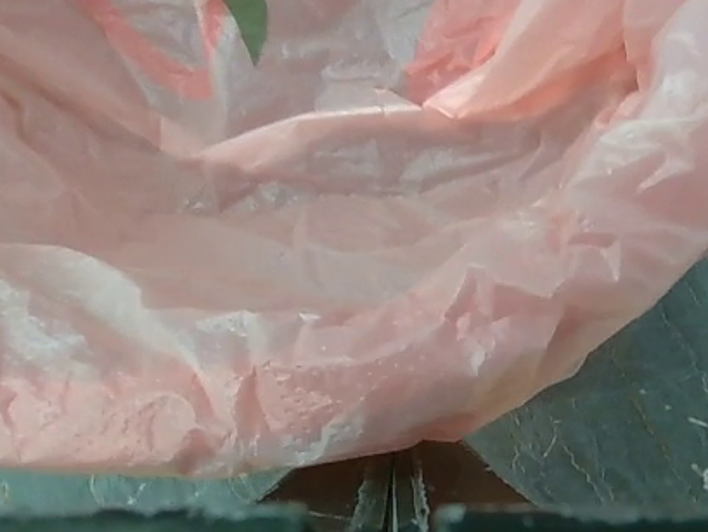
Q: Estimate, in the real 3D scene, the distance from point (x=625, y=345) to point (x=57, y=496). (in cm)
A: 26.6
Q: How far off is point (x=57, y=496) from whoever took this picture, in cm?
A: 31.3
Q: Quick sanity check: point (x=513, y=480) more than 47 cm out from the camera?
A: No.
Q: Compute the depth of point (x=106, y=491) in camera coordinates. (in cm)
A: 31.0
